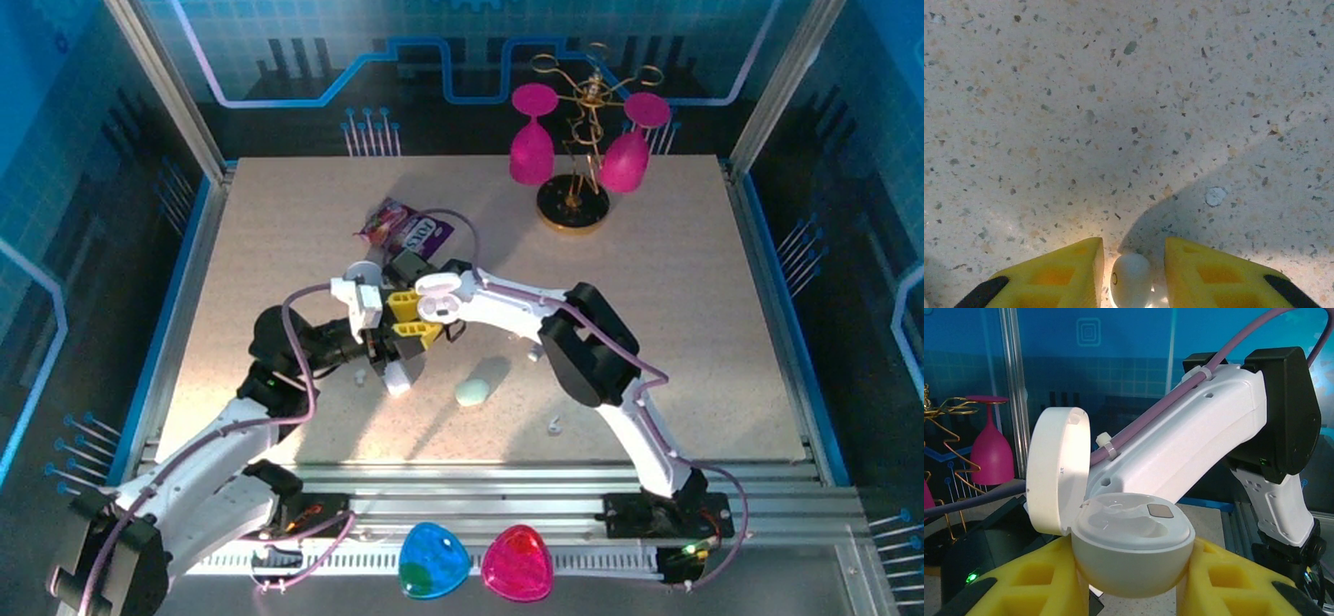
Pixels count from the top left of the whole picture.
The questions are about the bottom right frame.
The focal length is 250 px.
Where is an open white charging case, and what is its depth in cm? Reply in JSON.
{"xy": [1132, 548], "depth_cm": 6.4}
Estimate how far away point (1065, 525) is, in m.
0.082
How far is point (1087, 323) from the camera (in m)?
0.714
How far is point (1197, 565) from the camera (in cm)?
6.8
